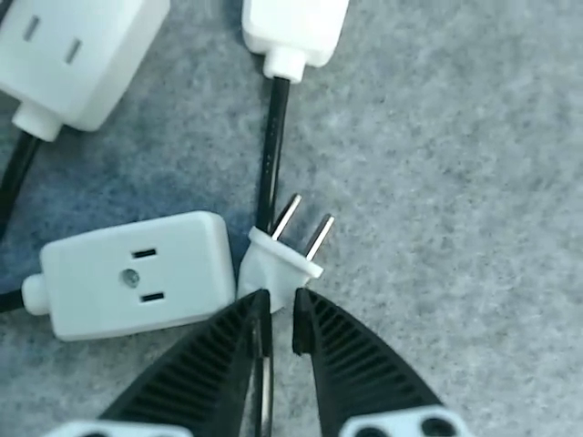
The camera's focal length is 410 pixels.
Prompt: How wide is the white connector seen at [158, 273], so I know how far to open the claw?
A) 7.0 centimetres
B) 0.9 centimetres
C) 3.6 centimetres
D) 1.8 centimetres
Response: C) 3.6 centimetres

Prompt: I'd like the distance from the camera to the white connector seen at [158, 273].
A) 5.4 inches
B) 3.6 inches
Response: A) 5.4 inches

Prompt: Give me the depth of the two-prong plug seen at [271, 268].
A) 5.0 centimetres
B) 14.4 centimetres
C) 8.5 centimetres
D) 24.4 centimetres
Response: B) 14.4 centimetres

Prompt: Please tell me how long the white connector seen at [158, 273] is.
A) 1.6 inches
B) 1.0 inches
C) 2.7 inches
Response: C) 2.7 inches

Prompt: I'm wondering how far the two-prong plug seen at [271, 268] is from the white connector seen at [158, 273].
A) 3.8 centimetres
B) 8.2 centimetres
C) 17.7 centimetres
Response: A) 3.8 centimetres

